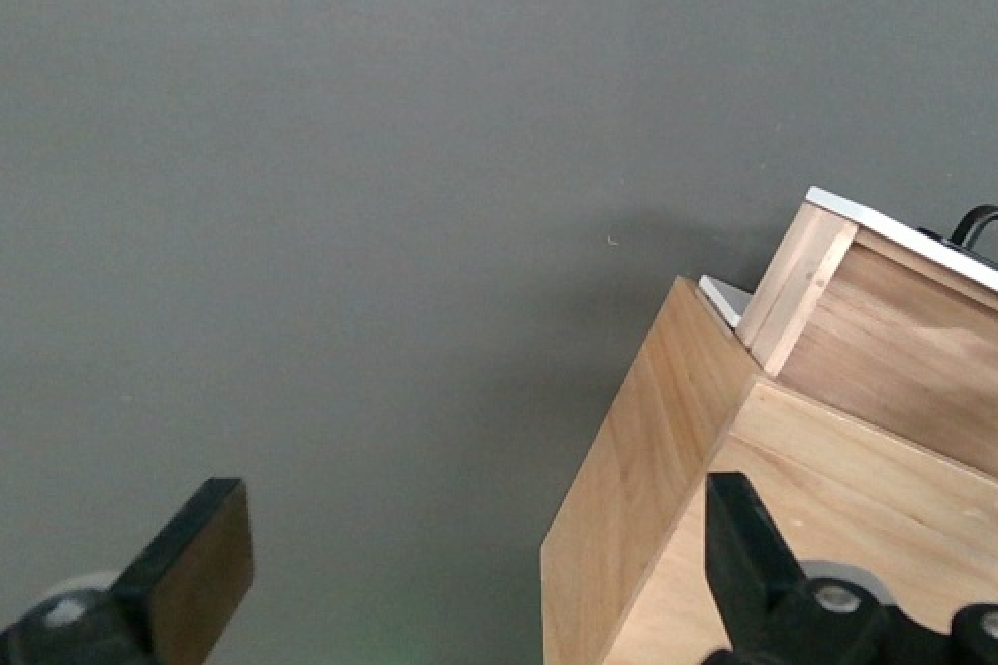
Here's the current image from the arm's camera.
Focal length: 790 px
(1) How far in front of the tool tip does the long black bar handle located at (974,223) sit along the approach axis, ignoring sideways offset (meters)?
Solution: 0.271 meters.
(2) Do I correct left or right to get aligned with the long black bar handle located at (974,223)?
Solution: Right.
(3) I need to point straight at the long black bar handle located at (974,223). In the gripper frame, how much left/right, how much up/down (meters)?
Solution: 0.256 meters to the right, 0.043 meters up.
